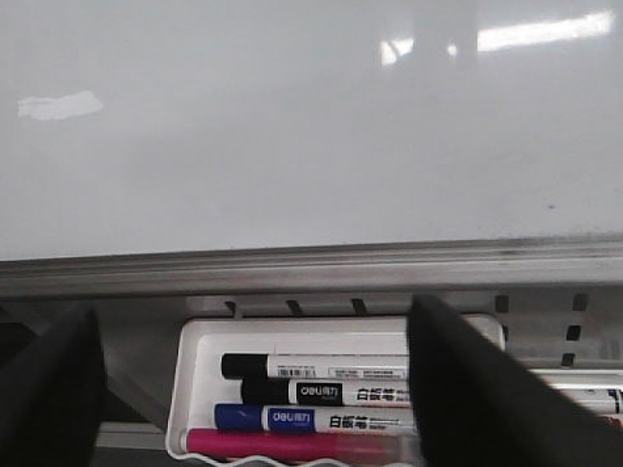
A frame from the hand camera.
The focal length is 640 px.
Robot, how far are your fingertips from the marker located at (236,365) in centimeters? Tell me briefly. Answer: About 32.0cm.
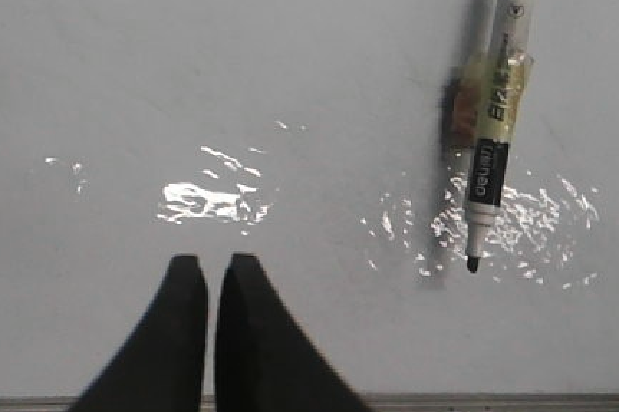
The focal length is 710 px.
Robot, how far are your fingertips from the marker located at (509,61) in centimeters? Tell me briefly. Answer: About 23.6cm.
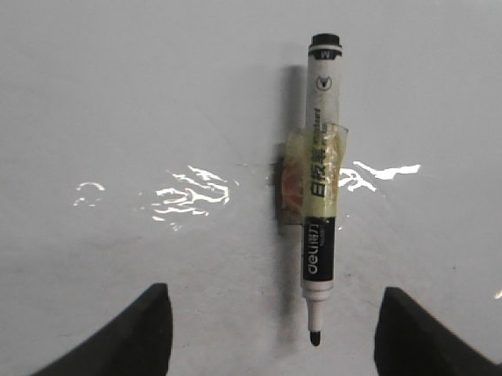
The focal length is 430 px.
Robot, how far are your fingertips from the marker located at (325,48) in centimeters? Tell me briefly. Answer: About 12.2cm.
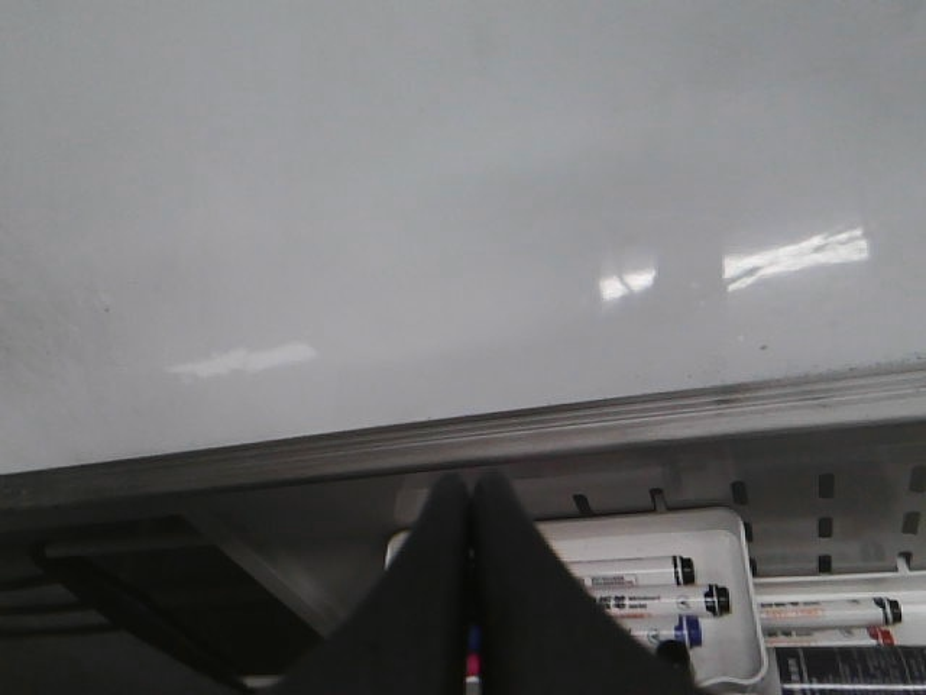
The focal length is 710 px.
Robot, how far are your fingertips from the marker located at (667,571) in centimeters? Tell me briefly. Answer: About 29.1cm.
